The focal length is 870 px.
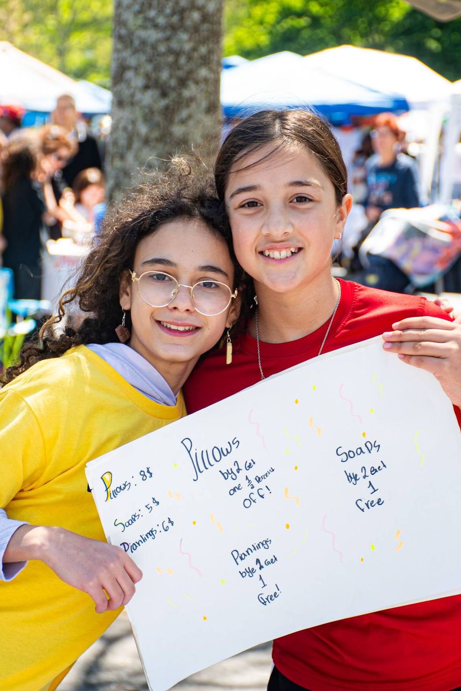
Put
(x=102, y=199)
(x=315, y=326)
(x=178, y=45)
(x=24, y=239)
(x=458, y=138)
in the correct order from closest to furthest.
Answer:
(x=315, y=326)
(x=178, y=45)
(x=24, y=239)
(x=102, y=199)
(x=458, y=138)

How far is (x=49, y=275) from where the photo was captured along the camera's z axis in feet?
23.7

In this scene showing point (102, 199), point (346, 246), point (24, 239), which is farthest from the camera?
point (346, 246)

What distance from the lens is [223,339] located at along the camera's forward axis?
218 centimetres

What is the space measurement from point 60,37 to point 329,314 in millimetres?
37909

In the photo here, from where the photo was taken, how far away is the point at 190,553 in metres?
1.84

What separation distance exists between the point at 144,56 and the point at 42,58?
39037mm

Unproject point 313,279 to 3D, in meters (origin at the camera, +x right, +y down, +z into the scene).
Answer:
(0.19, -0.15, 2.02)

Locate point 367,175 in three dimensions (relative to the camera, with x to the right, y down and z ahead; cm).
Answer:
(162, -201, 1025)

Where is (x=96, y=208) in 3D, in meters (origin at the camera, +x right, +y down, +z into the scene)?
(-1.26, -1.29, 8.17)

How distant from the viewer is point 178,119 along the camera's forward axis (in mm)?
4416

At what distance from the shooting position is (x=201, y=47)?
172 inches

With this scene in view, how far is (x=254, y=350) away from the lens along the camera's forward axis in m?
2.12

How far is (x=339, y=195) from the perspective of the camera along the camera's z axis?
2.12 m

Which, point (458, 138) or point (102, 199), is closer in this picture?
point (102, 199)

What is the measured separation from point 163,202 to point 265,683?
6.35ft

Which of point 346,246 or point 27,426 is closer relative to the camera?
point 27,426

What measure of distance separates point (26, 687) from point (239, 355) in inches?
35.1

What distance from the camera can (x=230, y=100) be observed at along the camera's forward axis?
465 inches

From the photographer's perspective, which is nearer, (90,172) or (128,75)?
(128,75)

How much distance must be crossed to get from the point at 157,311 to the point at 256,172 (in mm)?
394

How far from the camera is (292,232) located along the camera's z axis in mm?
1928

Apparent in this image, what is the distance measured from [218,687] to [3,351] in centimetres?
328
